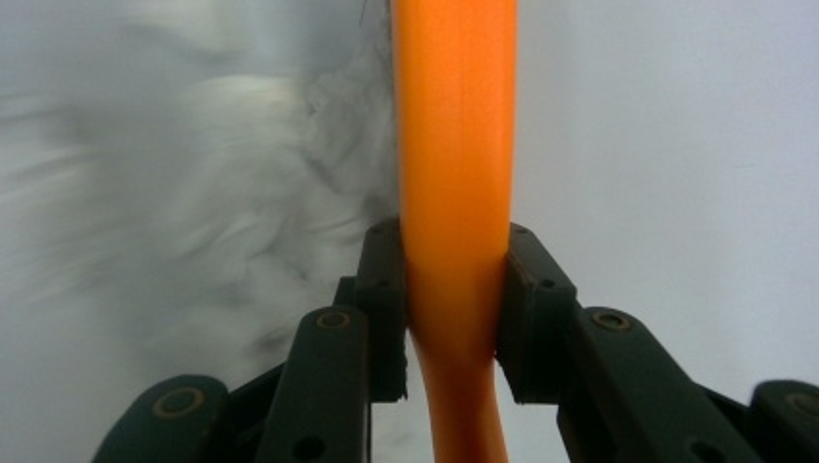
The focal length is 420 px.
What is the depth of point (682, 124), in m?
0.170
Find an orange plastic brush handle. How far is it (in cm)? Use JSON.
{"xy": [452, 33], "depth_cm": 7.4}
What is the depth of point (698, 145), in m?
0.173
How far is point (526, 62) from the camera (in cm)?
15.4
